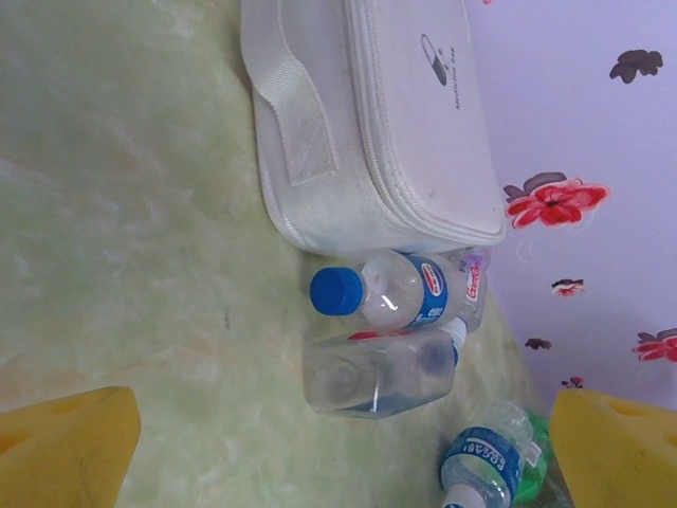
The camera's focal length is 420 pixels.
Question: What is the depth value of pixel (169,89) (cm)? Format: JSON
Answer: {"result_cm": 21.7}

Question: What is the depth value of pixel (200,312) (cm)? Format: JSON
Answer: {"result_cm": 20.8}

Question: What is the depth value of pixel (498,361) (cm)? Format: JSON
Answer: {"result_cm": 58.8}

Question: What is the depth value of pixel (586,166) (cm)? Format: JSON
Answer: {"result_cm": 48.7}

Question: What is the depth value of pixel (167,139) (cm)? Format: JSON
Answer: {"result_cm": 21.1}

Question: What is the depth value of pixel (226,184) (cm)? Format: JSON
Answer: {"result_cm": 23.8}

